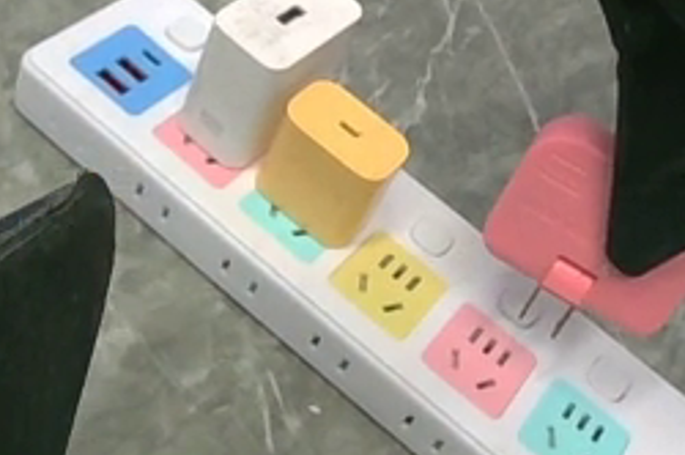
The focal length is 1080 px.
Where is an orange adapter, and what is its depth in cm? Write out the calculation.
Position in the image: (332, 157)
Opposite edges: (291, 216), (366, 104)
Size in the image = √((366 − 291)² + (216 − 104)²) = 135 px
Physical size ≈ 4.8 cm
Distance from the camera = focal length × physical size / size in the image = 1080 × 4.8 / 135 = 38.4 cm
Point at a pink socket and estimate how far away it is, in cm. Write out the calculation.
Position in the image: (478, 363)
Opposite edges: (441, 328), (518, 390)
Size in the image = √((518 − 441)² + (390 − 328)²) = 99 px
Physical size ≈ 3.4 cm
Distance from the camera = focal length × physical size / size in the image = 1080 × 3.4 / 99 = 37.1 cm
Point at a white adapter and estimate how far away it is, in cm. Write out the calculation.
Position in the image: (272, 61)
Opposite edges: (217, 16), (297, 91)
Size in the image = √((297 − 217)² + (91 − 16)²) = 110 px
Physical size ≈ 3.7 cm
Distance from the camera = focal length × physical size / size in the image = 1080 × 3.7 / 110 = 36.3 cm
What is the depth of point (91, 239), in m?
0.141
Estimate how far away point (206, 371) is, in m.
0.368
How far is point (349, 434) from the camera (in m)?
0.372
